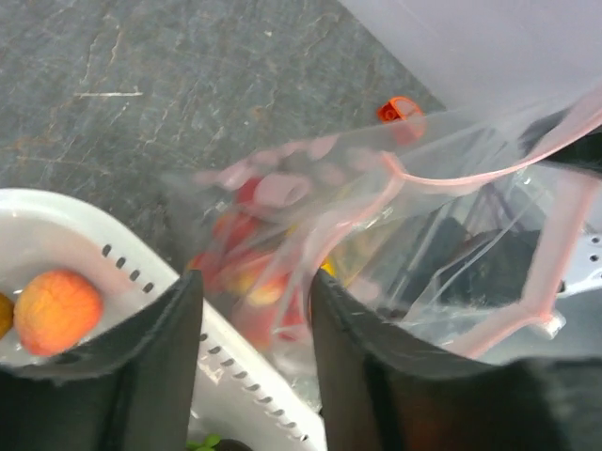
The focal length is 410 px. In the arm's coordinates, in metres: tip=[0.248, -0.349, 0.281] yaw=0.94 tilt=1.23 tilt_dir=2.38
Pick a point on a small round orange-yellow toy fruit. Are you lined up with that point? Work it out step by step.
Small round orange-yellow toy fruit: pixel (58, 304)
Spot straight below the gripper: (160, 330)
Offset right in the image ≈ -0.085 m
Offset up in the image ≈ 0.012 m
Image right, in the arm's axes = (cos(yaw), sin(yaw)) = (cos(0.94), sin(0.94)) = (0.590, 0.808)
Image up, in the arm's axes = (-sin(yaw), cos(yaw)) = (-0.808, 0.590)
Move = offset right × image right + offset up × image up = -0.085 × (0.590, 0.808) + 0.012 × (-0.808, 0.590) = (-0.060, -0.062) m
New position = tip + move = (0.248, -0.349) + (-0.060, -0.062) = (0.188, -0.411) m
Distance to move = √((-0.060)² + (-0.062)²) = 0.086 m
Lined up (within 0.02 m)? 0.086 ≥ 0.02, so no
